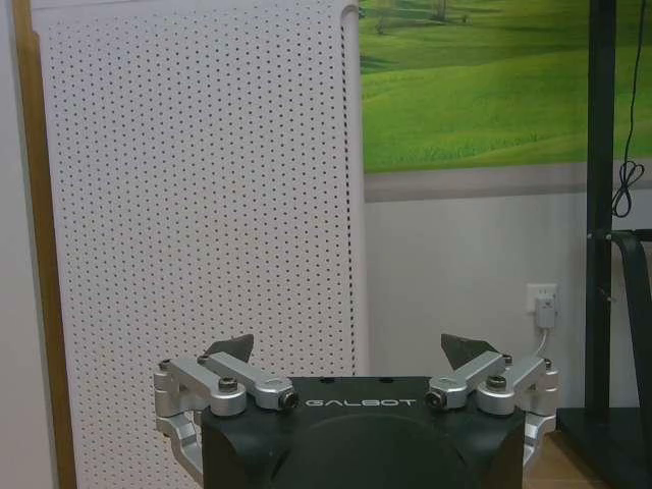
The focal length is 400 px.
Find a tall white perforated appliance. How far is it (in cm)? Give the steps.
Pixel: (205, 117)
Edge pixels: (57, 248), (361, 237)
Span in the image = sqrt((361 - 57)^2 + (248 - 237)^2) = 304 px
Actual span: about 54.8 cm
Distance from the camera = focal length * actual span / span in the image = 400 * 54.8 / 304 = 72.1 cm
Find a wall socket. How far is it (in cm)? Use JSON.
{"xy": [535, 289], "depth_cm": 115.8}
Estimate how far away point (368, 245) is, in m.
1.199
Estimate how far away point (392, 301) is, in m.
1.212
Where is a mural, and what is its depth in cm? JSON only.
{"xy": [474, 82], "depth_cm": 113.3}
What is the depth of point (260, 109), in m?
0.663
